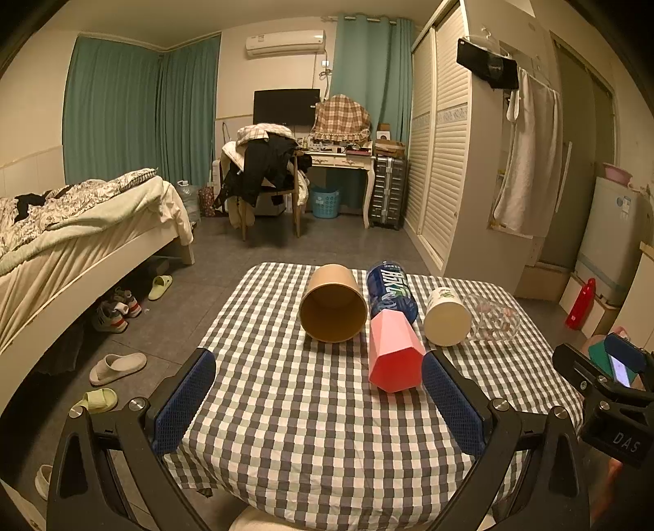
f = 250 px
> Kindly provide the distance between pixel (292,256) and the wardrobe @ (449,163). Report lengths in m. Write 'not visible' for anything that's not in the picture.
1.278 m
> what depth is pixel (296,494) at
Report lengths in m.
0.156 m
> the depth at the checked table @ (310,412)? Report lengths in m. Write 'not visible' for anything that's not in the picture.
0.233 m
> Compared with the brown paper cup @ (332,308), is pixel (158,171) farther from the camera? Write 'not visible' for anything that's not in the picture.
yep
